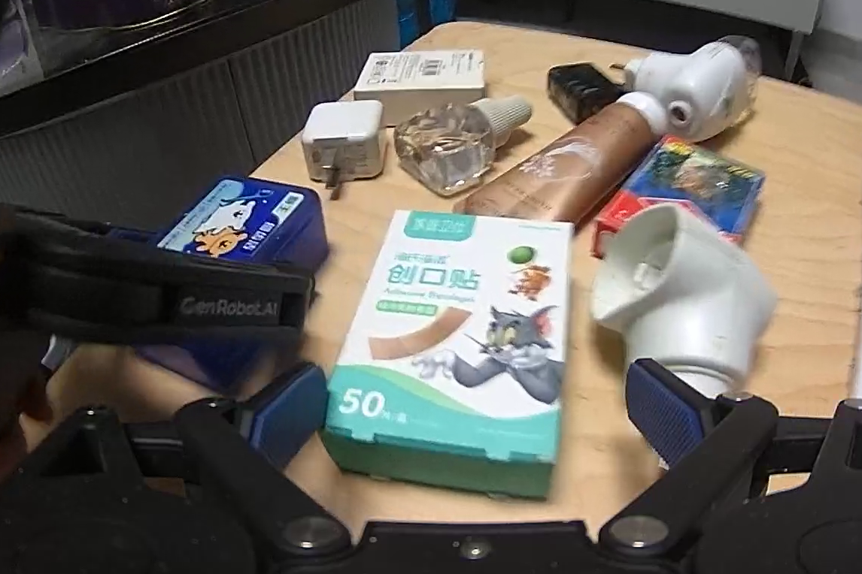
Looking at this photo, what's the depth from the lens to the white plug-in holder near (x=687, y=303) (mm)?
157 millimeters

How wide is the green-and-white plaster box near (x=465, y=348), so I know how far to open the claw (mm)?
67 millimeters

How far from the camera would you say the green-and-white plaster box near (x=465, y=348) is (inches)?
6.5 inches

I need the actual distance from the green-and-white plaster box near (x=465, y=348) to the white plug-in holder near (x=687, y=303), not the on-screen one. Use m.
0.067 meters

